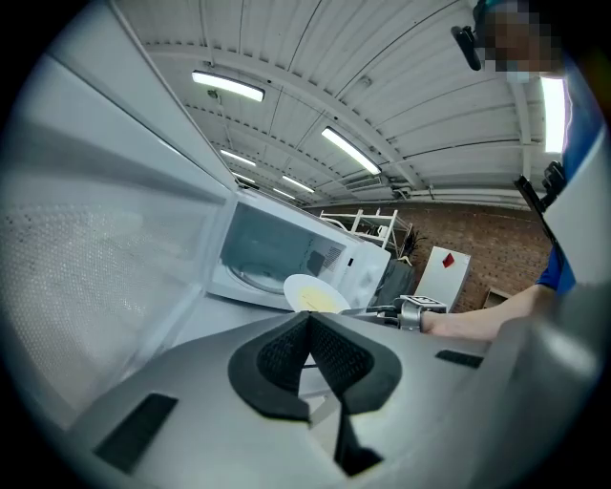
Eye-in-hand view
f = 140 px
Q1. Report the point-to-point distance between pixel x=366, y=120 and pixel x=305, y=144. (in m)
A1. around 1.54 m

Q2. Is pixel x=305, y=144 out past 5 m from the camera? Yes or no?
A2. no

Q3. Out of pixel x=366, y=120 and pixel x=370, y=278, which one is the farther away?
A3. pixel x=366, y=120

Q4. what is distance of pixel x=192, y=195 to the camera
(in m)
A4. around 0.11 m

